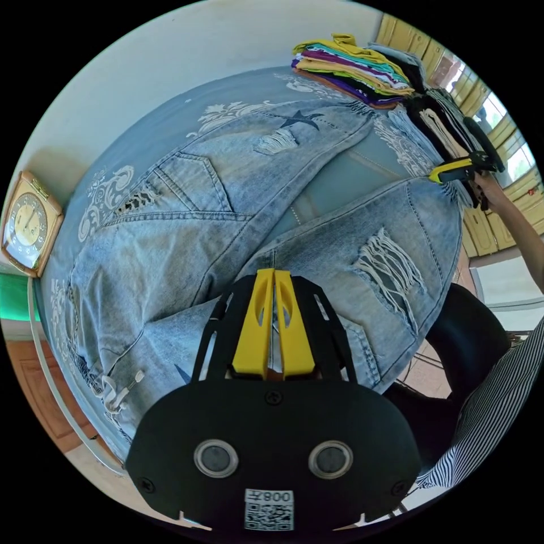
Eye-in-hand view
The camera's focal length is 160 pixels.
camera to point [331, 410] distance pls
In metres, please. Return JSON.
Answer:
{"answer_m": 0.040}
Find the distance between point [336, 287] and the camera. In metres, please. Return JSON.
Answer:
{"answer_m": 0.235}
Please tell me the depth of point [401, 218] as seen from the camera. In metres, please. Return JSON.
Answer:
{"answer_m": 0.255}
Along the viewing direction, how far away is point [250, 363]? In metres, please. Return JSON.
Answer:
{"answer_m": 0.062}
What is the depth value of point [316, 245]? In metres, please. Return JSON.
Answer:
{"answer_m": 0.244}
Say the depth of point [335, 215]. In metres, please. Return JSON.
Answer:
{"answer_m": 0.251}
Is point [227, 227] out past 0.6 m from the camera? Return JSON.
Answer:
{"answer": false}
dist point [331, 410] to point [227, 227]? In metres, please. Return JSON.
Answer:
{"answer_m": 0.268}
